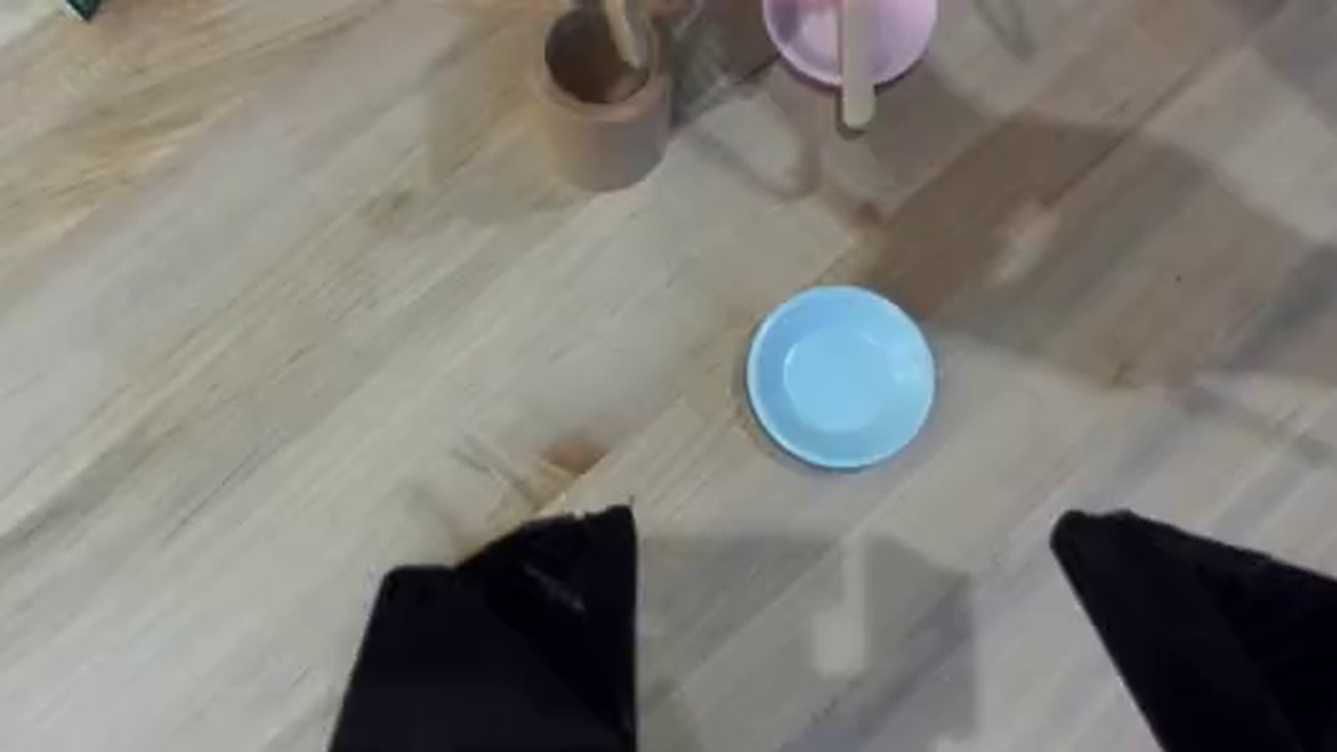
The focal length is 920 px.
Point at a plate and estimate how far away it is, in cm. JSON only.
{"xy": [838, 357], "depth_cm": 39.7}
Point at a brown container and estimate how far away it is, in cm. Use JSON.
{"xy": [621, 137], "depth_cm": 36.7}
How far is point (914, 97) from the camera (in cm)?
42.3
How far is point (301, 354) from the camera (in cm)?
39.4
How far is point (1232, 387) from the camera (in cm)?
40.3
